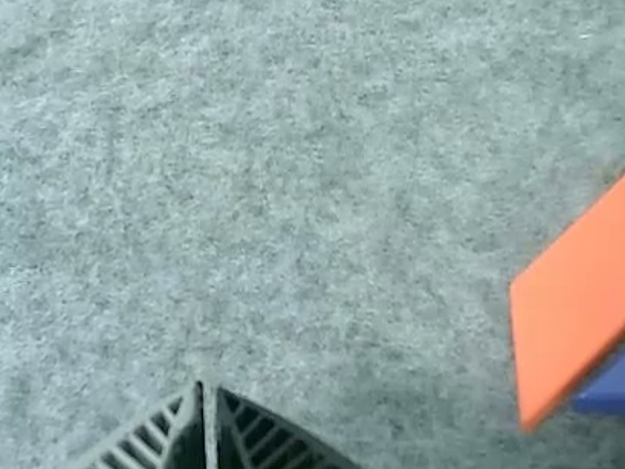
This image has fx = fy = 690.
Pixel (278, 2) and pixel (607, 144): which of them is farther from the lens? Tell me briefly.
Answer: Between pixel (278, 2) and pixel (607, 144), the object deeper in the scene is pixel (278, 2).
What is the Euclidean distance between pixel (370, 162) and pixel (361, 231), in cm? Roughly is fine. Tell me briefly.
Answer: The segment joining pixel (370, 162) and pixel (361, 231) has a length of 2cm.
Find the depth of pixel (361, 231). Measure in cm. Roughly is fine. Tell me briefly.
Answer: In camera coordinates, pixel (361, 231) has a depth of 19cm.
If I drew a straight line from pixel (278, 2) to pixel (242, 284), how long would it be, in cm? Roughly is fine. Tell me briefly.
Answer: Measured point to point, pixel (278, 2) and pixel (242, 284) are 10cm apart.
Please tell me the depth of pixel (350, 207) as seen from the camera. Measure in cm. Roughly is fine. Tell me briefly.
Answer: Pixel (350, 207) lies at roughly 20cm from the camera.
